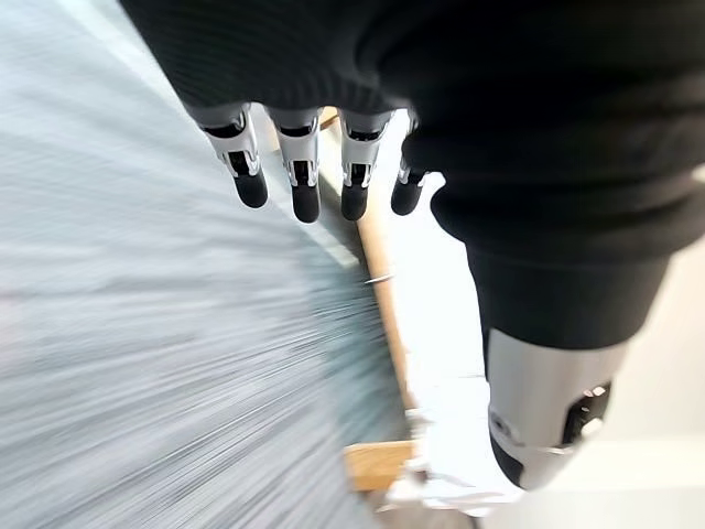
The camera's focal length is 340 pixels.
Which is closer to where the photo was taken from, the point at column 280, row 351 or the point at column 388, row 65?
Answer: point at column 388, row 65
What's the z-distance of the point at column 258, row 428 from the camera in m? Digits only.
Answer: 0.837
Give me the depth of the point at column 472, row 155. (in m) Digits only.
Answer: 0.066
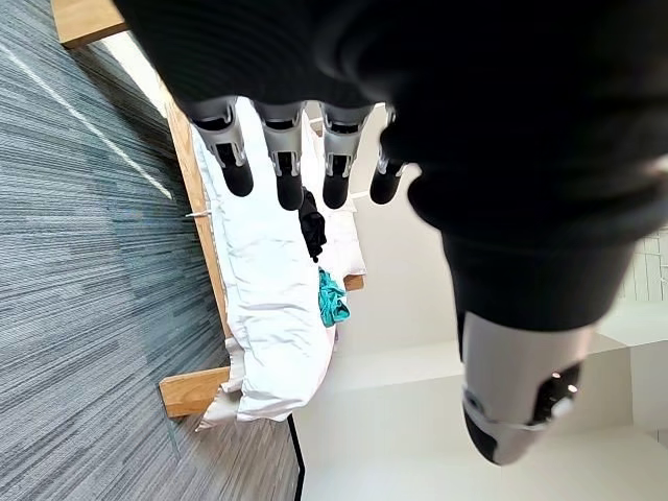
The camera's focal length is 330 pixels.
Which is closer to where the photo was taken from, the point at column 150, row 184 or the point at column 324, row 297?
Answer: point at column 324, row 297
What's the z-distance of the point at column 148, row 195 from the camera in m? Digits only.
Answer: 1.255
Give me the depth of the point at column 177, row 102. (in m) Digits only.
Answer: 0.097
